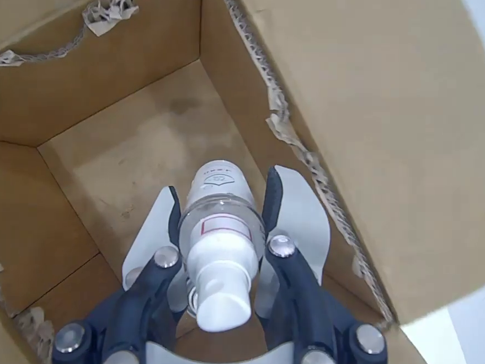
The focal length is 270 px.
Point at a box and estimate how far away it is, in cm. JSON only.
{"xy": [317, 42], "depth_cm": 17.2}
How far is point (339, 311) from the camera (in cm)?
7.7
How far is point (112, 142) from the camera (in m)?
0.31
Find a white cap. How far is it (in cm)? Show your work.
Location: (224, 285)
Endpoints: (197, 296), (249, 296)
Apparent size = 249 - 197 = 52 px
True size ≈ 1.4 cm
Distance = focal length · true size / apparent size = 270 · 1.4 / 52 = 7.3 cm
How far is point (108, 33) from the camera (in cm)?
19.6
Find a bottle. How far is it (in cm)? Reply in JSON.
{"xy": [221, 230], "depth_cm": 8.9}
